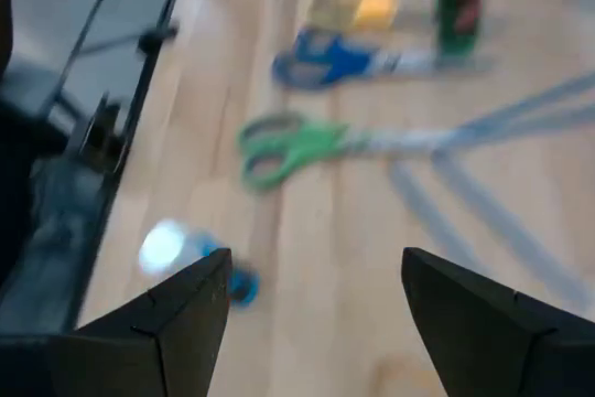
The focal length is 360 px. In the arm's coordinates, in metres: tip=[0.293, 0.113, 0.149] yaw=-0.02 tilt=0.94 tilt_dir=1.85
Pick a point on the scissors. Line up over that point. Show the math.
Scissors: pixel (325, 61)
Spot straight below the gripper: (386, 337)
Gap right in the image ≈ -0.019 m
Gap up in the image ≈ 0.246 m
Image right, in the arm's axes = (cos(yaw), sin(yaw)) = (cos(-0.02), sin(-0.02)) = (1.000, -0.020)
Image up, in the arm's axes = (-sin(yaw), cos(yaw)) = (0.020, 1.000)
Move = gap right × image right + gap up × image up = -0.019 × (1.000, -0.020) + 0.246 × (0.020, 1.000) = (-0.014, 0.246) m
New position = tip + move = (0.293, 0.113) + (-0.014, 0.246) = (0.279, 0.359) m
Length of the move = √((-0.014)² + 0.246²) = 0.246 m
Lined up to begin with (within 0.02 m)? 0.246 ≥ 0.02, so no
